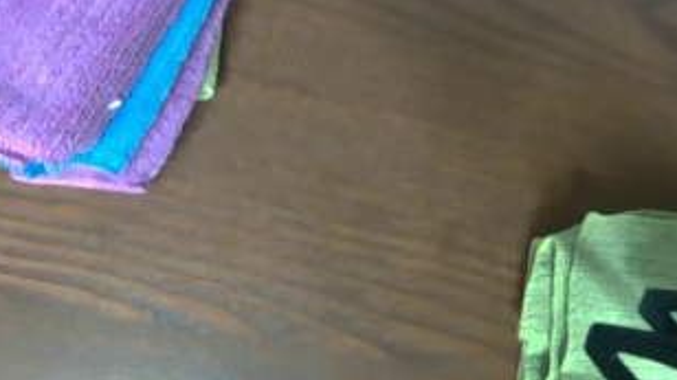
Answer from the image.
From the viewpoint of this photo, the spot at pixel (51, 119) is 0.311 m away.
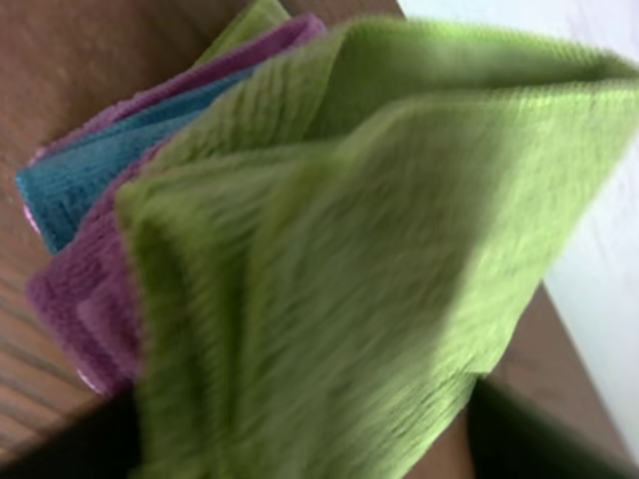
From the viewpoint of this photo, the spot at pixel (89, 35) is 0.179 m away.
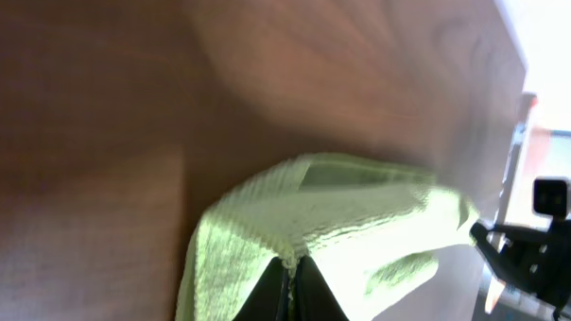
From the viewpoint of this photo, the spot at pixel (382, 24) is 0.205 m away.
